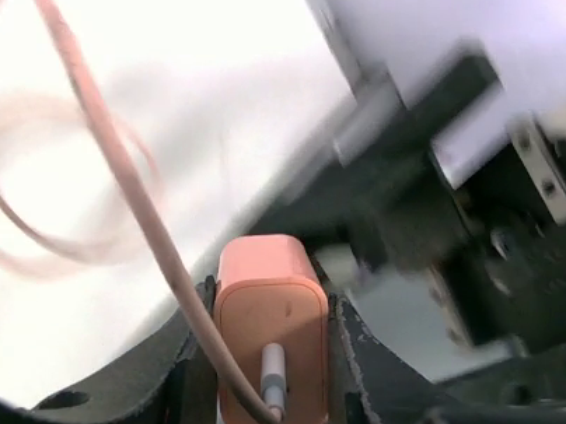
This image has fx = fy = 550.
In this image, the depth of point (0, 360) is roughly 0.370 metres.
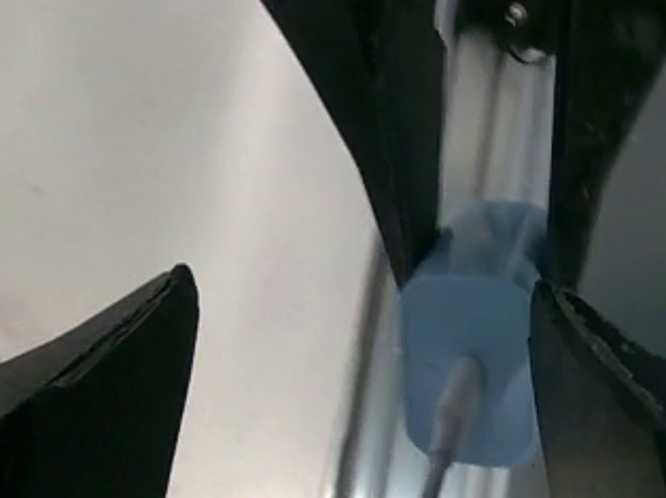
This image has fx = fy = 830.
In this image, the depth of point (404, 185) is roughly 0.158 metres.
